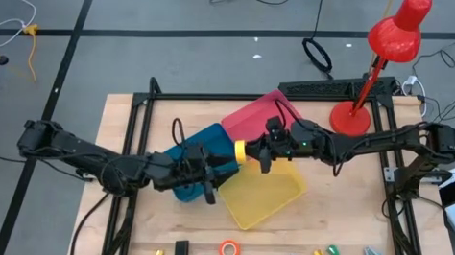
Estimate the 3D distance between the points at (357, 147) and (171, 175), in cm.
44.5
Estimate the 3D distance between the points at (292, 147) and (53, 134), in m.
0.581
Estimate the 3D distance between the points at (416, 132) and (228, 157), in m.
0.446
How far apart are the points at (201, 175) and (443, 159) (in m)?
0.556
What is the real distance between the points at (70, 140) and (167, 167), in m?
0.233
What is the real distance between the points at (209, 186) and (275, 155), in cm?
18.9
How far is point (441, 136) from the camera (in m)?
0.681
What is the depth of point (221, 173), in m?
0.753
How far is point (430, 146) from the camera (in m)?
0.711
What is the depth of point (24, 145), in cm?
68.6
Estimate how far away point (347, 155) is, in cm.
74.4
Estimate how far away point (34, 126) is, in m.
0.706
